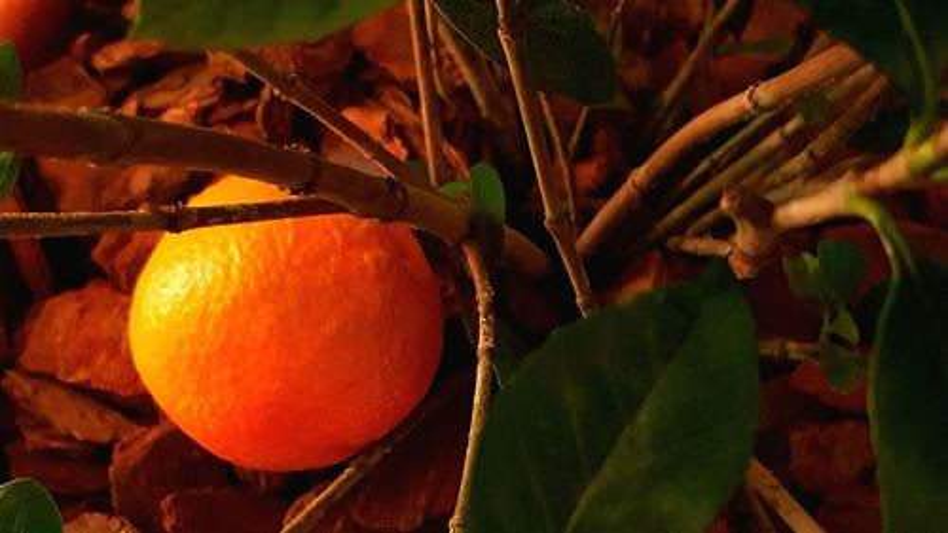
Can the hand, opened 3.8 centimeters, get around the dried bark piece at 82,340?
[A] No
[B] Yes
[B]
Can the hand, opened 15 centimeters, get around the ripe orange at 285,332?
[A] No
[B] Yes
[B]
Do you think the dried bark piece at 82,340 or the thin twig at 706,129 is closer to the camera?
[A] the thin twig
[B] the dried bark piece
[A]
